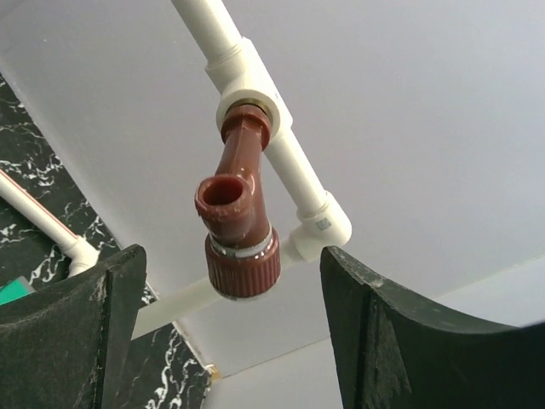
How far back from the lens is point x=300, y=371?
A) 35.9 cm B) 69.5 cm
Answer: B) 69.5 cm
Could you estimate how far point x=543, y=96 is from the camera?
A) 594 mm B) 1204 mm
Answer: A) 594 mm
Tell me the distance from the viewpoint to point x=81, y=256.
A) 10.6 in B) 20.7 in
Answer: B) 20.7 in
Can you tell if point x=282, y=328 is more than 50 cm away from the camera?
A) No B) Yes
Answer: B) Yes
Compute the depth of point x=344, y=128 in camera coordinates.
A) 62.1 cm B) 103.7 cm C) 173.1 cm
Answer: A) 62.1 cm
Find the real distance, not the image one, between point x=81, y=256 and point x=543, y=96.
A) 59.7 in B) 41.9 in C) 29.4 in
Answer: C) 29.4 in
